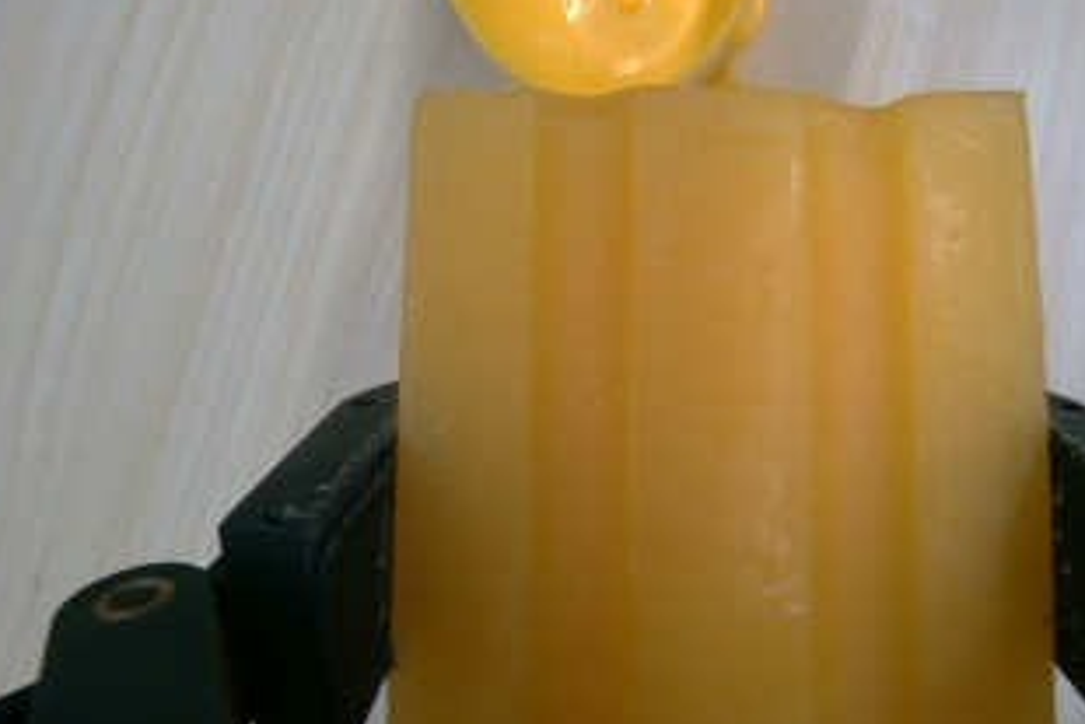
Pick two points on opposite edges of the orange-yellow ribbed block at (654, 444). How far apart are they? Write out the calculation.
True size ~ 6.6 cm
Edges: (400, 444), (1044, 444)
Size in the image = 1044 - 400 = 644 px
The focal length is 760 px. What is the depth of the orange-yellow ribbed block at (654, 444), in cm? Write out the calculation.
Depth = focal length * true size / size in the image = 760 * 6.6 / 644 = 7.8 cm
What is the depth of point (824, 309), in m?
0.075
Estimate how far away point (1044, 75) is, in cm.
19.1
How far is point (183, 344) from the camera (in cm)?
21.5
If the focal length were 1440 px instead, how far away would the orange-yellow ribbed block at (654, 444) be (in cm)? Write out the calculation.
Depth = focal length * true size / size in the image = 1440 * 6.6 / 644 = 14.8 cm
